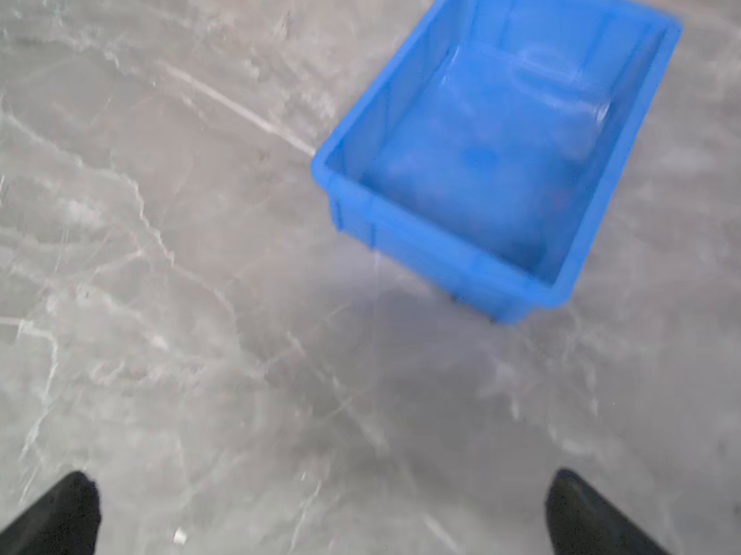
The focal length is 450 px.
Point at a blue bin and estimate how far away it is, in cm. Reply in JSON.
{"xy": [468, 166], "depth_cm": 29.2}
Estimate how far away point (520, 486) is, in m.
0.211
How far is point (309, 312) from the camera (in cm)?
25.9
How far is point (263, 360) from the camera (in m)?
0.249
